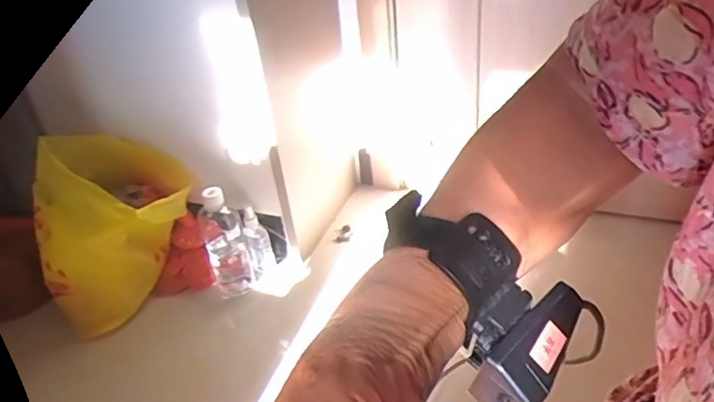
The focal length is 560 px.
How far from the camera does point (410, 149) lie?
117.4 cm

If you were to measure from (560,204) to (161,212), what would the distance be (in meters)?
0.751

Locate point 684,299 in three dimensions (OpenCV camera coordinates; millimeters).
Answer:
(120, 36, 207)

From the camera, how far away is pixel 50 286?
0.942 meters

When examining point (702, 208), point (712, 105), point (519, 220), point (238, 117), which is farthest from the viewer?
point (238, 117)

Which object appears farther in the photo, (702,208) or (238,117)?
(238,117)

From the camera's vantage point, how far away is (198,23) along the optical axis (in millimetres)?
872

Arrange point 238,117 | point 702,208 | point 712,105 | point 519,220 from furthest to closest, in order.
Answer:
point 238,117 > point 519,220 > point 712,105 > point 702,208

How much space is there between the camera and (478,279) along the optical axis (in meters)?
0.249

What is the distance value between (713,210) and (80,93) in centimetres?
110.6

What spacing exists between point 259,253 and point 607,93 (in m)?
0.820

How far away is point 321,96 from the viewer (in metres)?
1.235

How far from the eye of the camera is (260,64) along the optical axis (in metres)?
1.129

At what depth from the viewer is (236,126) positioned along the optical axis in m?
1.304

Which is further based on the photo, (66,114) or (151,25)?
(66,114)

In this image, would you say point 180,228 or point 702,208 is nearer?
point 702,208

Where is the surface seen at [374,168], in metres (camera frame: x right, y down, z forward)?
(0.037, -0.069, 1.196)

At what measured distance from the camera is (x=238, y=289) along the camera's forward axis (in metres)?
0.989

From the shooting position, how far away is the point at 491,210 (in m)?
0.266

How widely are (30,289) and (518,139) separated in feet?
3.286

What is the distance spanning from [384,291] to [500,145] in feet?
0.330

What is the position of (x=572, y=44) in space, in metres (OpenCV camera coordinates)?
(0.106, -0.077, 0.276)

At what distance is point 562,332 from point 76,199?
2.607 ft
